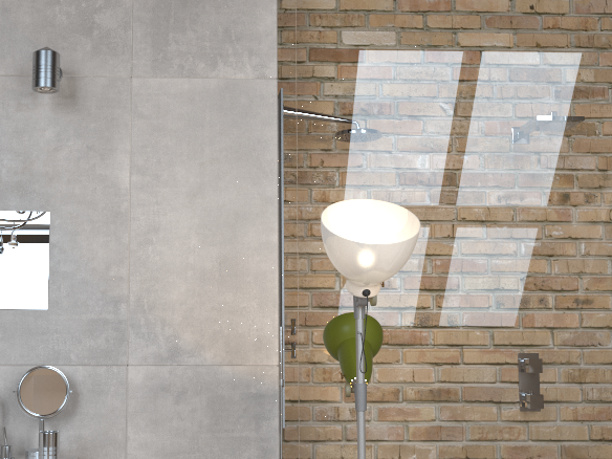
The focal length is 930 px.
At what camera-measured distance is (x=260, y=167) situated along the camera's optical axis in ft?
12.0

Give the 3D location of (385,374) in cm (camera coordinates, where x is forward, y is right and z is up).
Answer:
(297, 25, -46)

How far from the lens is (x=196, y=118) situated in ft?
11.9

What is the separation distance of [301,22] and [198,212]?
2.94ft

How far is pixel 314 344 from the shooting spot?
9.70 feet

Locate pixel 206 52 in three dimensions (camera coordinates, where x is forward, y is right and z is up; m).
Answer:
(3.68, -0.39, 0.70)

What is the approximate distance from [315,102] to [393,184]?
1.21 feet

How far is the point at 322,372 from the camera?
2.95 metres

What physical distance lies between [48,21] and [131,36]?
1.09 ft

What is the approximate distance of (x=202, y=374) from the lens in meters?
3.52

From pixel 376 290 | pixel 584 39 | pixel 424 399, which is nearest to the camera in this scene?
pixel 376 290

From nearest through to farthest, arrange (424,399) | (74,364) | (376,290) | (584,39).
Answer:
(376,290) → (424,399) → (584,39) → (74,364)

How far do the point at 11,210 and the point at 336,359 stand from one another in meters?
1.48

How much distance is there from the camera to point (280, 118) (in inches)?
152

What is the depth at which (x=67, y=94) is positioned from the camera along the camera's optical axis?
3.59 metres

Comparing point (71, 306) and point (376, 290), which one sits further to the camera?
point (71, 306)

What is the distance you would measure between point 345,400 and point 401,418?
0.61 feet

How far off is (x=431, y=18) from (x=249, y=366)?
1.43 meters

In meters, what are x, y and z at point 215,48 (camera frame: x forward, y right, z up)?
(3.69, -0.36, 0.72)

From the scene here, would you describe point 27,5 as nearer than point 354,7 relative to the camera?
No

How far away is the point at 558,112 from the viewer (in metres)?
3.15

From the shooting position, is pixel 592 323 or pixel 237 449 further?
pixel 237 449

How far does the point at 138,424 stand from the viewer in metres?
3.47
